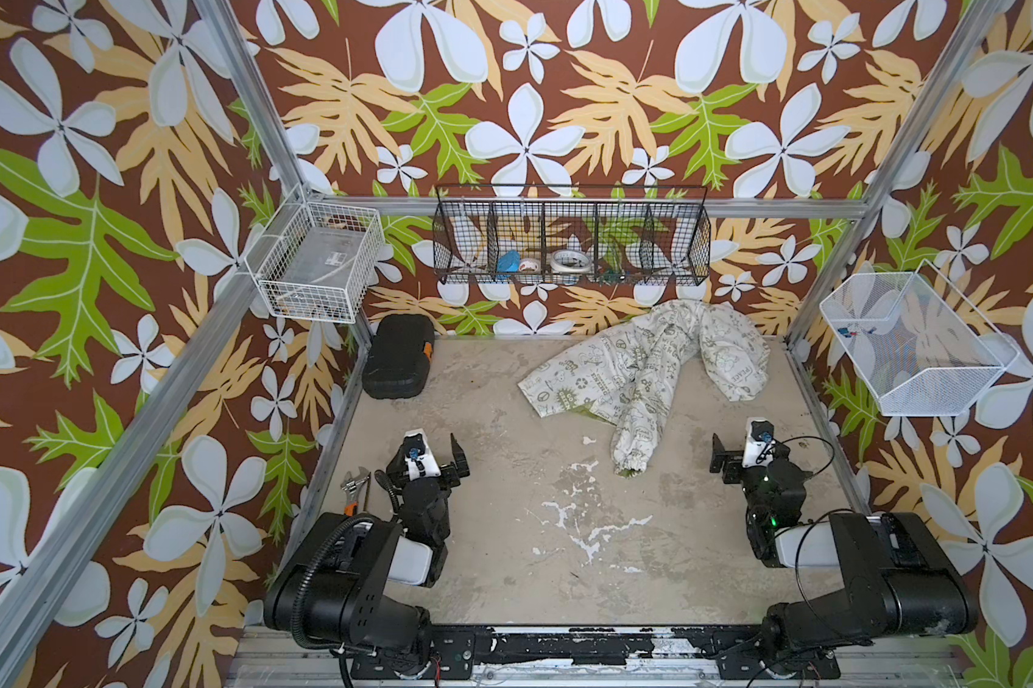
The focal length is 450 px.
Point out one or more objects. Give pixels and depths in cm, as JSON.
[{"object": "black tool case", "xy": [401, 351], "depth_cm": 112.4}]
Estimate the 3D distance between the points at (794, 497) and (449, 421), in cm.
73.4
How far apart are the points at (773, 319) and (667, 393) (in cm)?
42.1
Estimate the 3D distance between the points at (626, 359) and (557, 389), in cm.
18.7
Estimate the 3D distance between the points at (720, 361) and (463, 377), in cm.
63.9
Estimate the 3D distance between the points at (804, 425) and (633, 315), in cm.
49.6
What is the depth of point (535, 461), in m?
0.994
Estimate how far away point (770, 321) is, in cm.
123.6
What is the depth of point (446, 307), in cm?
119.0
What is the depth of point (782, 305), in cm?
119.1
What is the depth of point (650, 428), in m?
0.958
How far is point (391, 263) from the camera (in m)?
1.083
